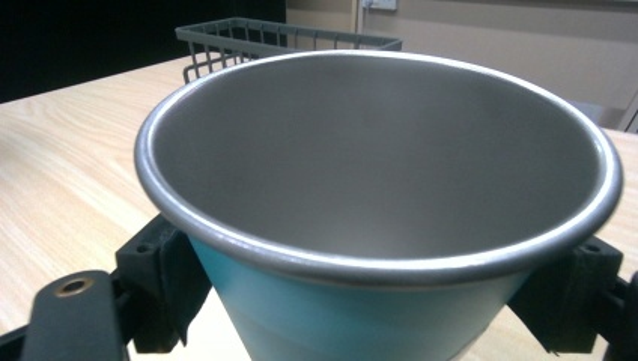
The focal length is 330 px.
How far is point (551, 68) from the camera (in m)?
1.349
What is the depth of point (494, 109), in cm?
8.9
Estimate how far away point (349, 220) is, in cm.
14.2
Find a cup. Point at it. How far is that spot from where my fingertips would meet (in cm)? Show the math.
Where the fingertips would meet: at (344, 199), depth ≈ 11.2 cm
Cup: at (376, 187), depth ≈ 13.4 cm
Ahead = object depth - fingertip depth = 13.4 - 11.2 = 2.2 cm
Right of the fingertips ≈ 1.5 cm
Down from the fingertips ≈ -0.4 cm
Distance = √(ahead² + right² + down²) = √(2.2² + 1.5² + (-0.4)²) = 2.7 cm
